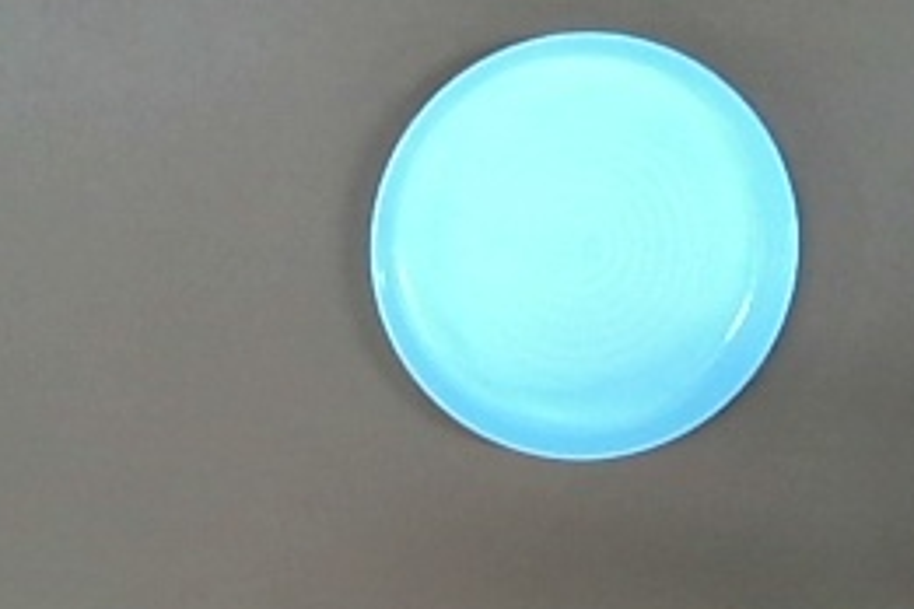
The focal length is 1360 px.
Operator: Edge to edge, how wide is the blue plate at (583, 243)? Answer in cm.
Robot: 18.7 cm
